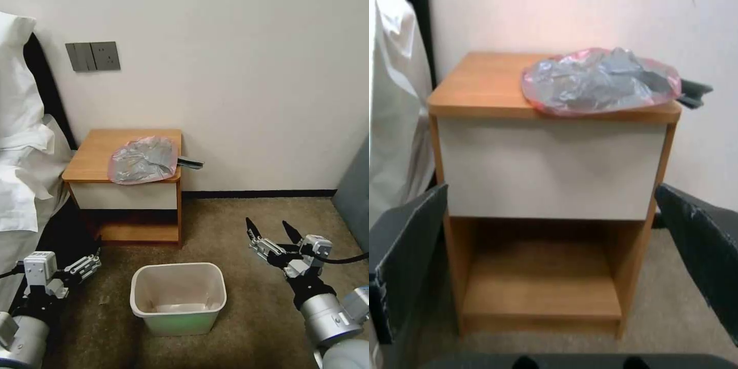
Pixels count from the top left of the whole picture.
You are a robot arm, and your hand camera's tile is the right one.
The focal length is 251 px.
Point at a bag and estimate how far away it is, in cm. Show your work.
Pixel: (599, 82)
Endpoints: (522, 88), (677, 73)
Size in pixels = √((677 − 522)² + (88 − 73)²) = 156 px
Physical size ≈ 23.5 cm
Distance = focal length × physical size ÷ size in pixels = 251 × 23.5 ÷ 156 = 37.8 cm
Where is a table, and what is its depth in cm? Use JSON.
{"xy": [487, 82], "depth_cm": 44.9}
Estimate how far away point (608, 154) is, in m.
0.41
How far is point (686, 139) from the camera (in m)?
0.75
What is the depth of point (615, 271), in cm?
61.2
